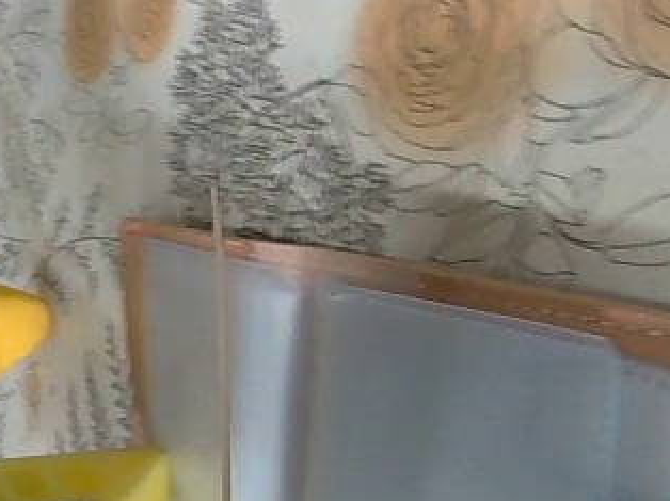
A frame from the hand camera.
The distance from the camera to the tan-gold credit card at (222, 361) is 15.9 centimetres.
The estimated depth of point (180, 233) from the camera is 18.3 centimetres.
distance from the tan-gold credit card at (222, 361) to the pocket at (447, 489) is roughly 5.0 centimetres
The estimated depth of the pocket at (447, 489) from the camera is 13.3 centimetres.
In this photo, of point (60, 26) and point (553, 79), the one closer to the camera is point (553, 79).
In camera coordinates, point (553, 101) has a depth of 11.9 centimetres.
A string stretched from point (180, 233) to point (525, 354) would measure 8.9 centimetres.
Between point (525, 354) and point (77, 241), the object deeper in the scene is point (77, 241).
